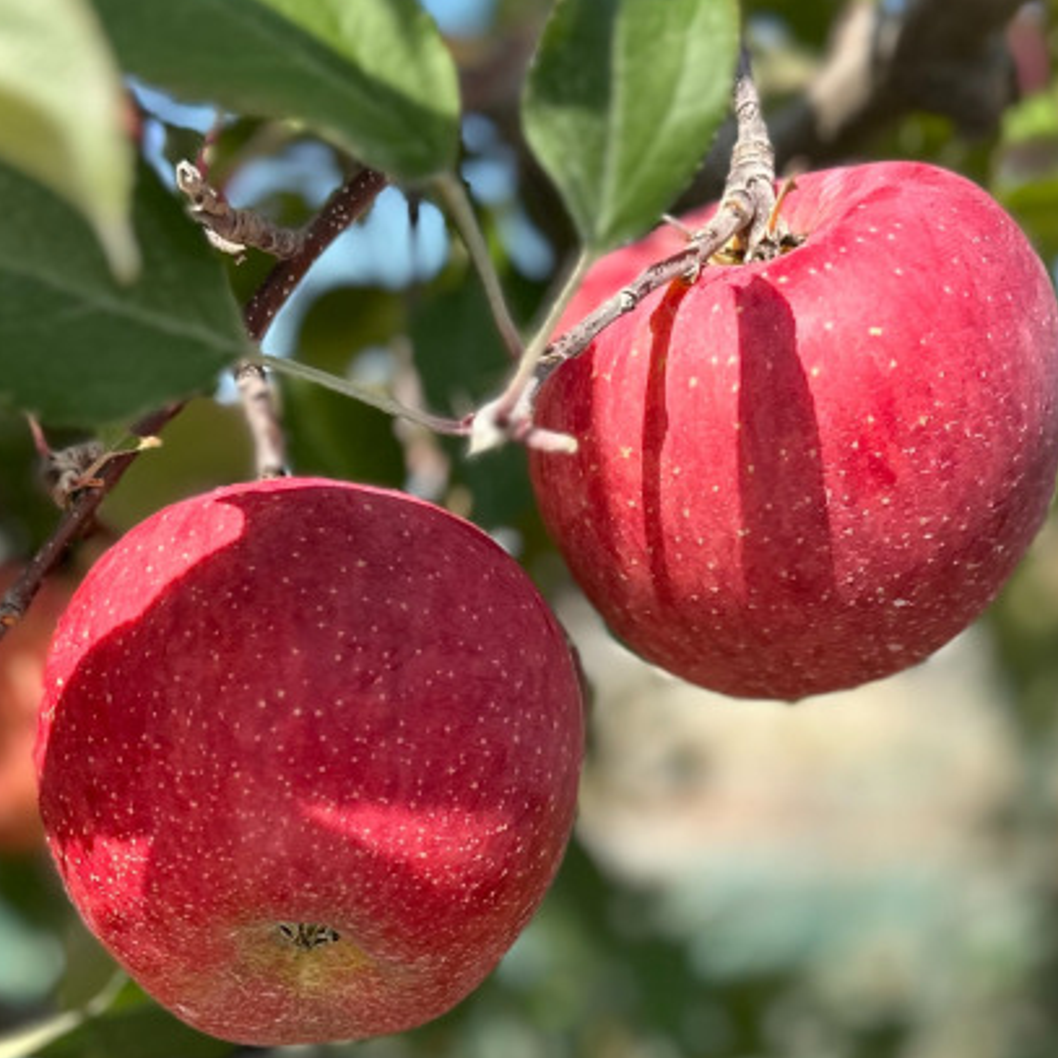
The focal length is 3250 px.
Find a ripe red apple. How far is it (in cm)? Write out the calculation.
Position in the image: (308, 757)
Endpoints: (308, 484), (308, 1038)
Span in the image = 1038 − 484 = 554 px
True span ≈ 8.4 cm
Distance = focal length × true span / span in the image = 3250 × 8.4 / 554 = 49.3 cm
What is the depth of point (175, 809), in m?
0.493
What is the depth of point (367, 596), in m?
0.487
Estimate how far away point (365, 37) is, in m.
0.426
